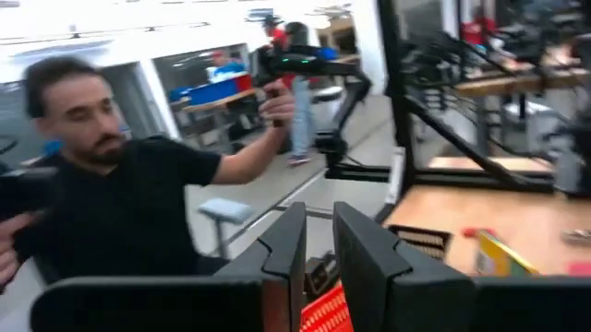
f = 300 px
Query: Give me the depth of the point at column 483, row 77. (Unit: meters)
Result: around 1.83 m
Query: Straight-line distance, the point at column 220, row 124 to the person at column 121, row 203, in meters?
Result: around 3.01 m
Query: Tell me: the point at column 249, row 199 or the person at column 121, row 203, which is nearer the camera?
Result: the person at column 121, row 203
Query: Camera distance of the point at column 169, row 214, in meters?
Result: around 0.79 m
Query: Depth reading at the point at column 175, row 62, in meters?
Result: around 4.78 m
